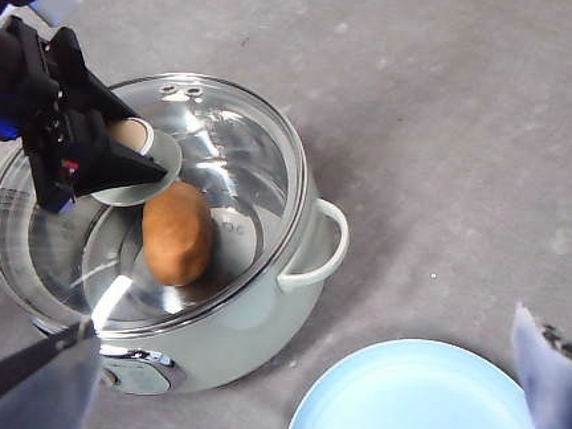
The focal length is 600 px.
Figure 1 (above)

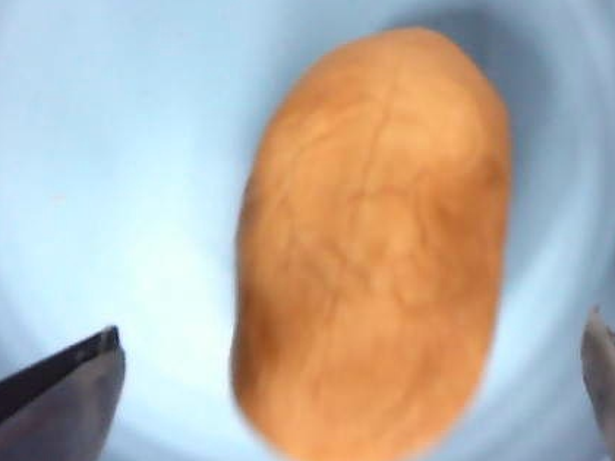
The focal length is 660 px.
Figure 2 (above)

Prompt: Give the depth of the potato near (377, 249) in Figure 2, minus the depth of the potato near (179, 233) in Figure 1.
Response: -36.2 centimetres.

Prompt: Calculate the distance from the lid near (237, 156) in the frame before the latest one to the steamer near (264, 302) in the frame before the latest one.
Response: 16.2 centimetres.

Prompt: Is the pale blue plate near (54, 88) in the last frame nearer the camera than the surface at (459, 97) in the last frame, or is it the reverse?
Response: The surface at (459, 97) in the last frame.

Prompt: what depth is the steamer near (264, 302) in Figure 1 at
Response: 42.1 centimetres.

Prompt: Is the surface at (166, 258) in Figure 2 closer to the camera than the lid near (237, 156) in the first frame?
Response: Yes.

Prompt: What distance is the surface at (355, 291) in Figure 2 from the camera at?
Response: 11.1 centimetres.

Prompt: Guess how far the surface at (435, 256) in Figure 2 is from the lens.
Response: 10.9 centimetres.

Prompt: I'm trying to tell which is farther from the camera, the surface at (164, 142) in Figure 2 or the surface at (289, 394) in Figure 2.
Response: The surface at (164, 142) in Figure 2.

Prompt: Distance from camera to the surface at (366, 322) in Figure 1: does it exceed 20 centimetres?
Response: Yes.

